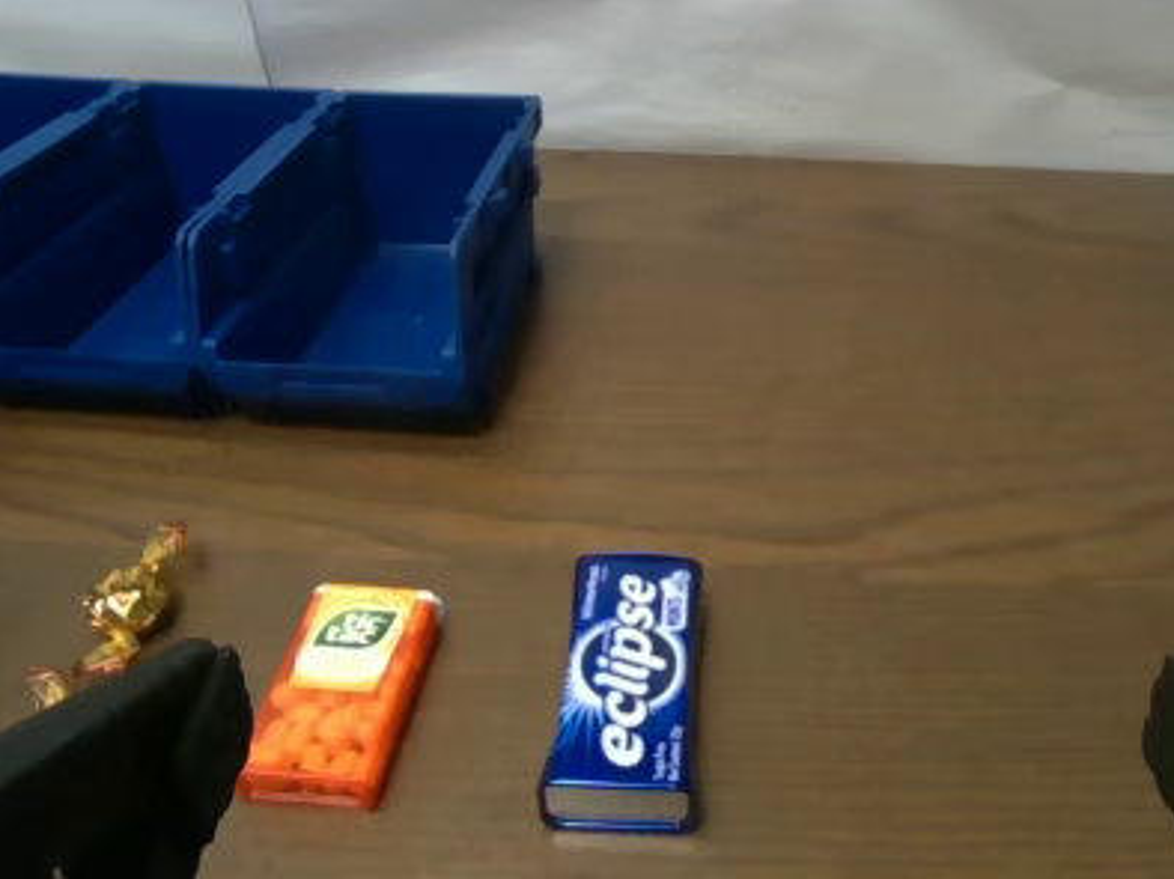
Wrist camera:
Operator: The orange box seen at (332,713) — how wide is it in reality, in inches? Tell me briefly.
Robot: I'd put it at 1.5 in.
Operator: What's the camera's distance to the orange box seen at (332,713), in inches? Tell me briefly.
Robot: The depth is 10.3 in.
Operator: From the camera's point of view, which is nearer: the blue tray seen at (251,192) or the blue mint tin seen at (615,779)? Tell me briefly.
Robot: The nearer one is the blue mint tin.
